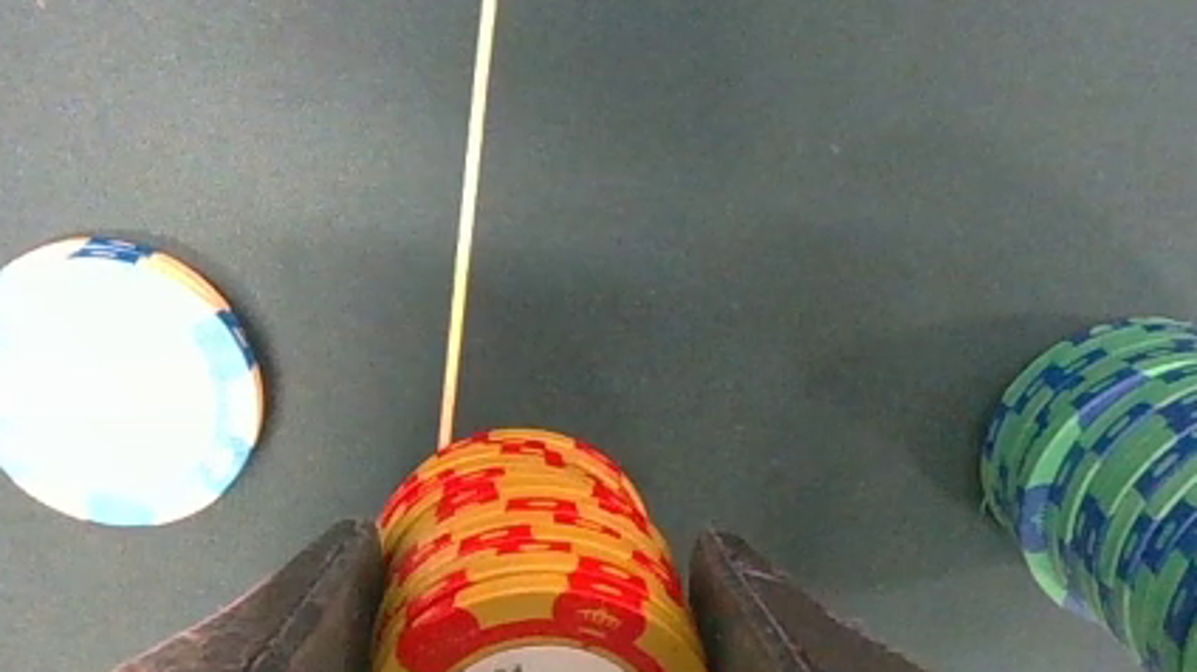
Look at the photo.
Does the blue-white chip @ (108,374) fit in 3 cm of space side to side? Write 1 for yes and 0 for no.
0

